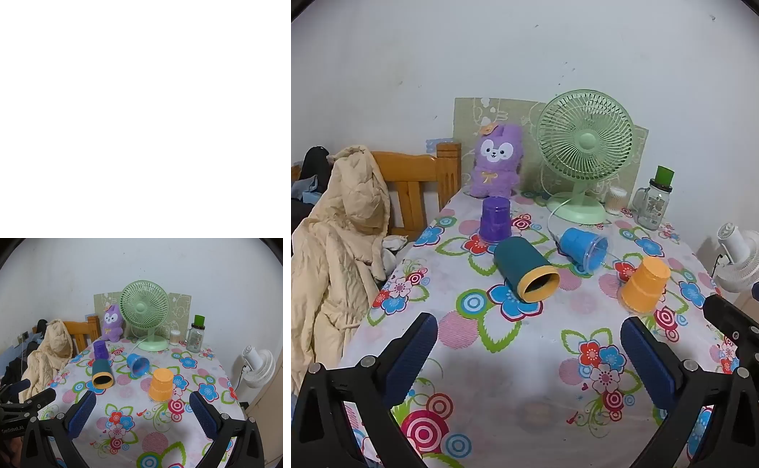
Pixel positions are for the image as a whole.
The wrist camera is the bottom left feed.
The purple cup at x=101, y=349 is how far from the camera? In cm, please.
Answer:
I'd estimate 44.2 cm.
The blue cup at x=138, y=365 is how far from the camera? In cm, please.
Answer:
I'd estimate 41.8 cm.
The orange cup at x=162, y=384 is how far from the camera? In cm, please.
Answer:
I'd estimate 26.1 cm.
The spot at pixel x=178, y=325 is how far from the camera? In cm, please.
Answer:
I'd estimate 63.0 cm.
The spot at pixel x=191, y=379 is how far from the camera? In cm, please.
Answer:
I'd estimate 36.5 cm.
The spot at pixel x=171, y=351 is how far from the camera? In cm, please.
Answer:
I'd estimate 54.3 cm.
